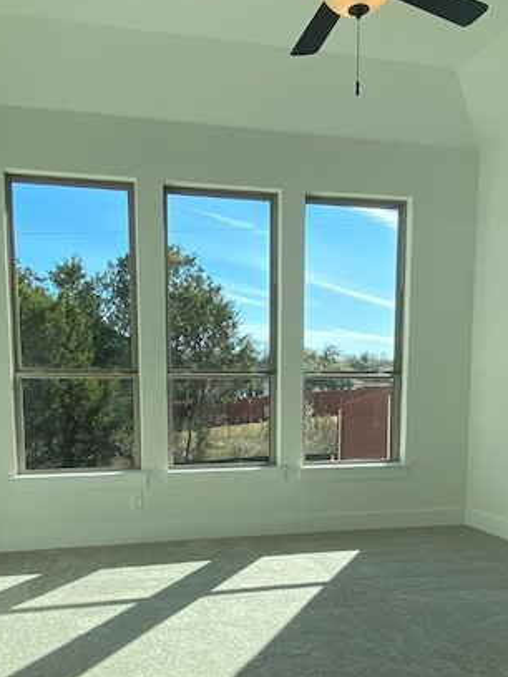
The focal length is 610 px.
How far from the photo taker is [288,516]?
181 inches

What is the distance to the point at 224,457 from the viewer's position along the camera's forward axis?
15.3ft

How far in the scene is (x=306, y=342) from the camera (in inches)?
191

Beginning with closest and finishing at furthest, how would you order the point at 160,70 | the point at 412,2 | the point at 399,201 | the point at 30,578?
the point at 412,2
the point at 30,578
the point at 160,70
the point at 399,201

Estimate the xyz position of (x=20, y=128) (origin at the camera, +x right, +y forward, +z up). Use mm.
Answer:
(-1556, 4416, 1331)

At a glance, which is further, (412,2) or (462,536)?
(462,536)

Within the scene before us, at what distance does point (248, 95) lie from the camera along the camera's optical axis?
15.0ft

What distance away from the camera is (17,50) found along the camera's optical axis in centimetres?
415

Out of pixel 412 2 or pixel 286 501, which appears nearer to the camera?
pixel 412 2

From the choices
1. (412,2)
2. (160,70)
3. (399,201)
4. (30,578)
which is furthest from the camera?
(399,201)

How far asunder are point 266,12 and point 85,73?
1.22 metres

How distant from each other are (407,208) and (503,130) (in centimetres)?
82

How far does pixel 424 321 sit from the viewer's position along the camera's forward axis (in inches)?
197

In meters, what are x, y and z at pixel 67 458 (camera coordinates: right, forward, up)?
(-1.38, 4.40, -0.91)

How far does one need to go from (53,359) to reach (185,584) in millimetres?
1961

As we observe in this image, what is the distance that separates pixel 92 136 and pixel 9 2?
2.85 feet

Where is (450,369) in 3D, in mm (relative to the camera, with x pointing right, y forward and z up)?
(1599, 5042, -294)

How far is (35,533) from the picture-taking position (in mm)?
4158

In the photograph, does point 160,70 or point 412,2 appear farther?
point 160,70

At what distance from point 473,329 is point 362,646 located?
10.4 feet

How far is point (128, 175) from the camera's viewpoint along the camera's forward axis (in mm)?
4574

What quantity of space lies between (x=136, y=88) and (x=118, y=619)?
3.40 meters

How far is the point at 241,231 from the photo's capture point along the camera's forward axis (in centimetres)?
485
